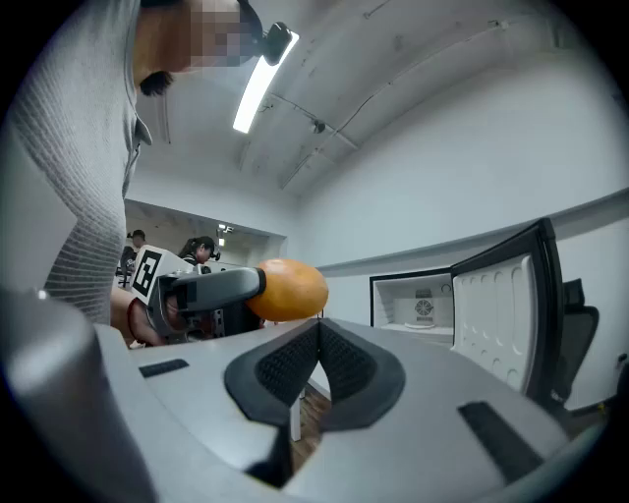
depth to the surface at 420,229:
1.108 meters.
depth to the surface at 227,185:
2.276 meters.
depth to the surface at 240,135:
1.968 meters.
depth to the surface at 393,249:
1.290 meters.
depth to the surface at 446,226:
0.927 meters.
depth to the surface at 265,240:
4.447 meters.
